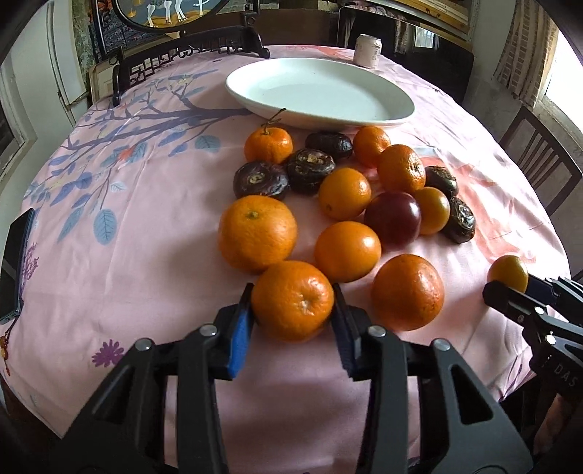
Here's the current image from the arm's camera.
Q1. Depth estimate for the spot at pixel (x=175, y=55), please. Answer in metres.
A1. 0.363 metres, roughly.

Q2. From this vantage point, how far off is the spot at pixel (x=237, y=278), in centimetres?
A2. Its depth is about 13.3 centimetres.

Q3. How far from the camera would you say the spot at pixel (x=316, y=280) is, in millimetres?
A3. Depth: 100 millimetres.

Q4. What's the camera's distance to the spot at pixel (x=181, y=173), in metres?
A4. Maybe 0.183 metres.

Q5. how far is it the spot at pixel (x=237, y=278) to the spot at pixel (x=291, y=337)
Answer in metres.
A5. 0.055 metres

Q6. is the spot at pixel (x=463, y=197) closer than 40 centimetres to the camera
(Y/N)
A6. Y

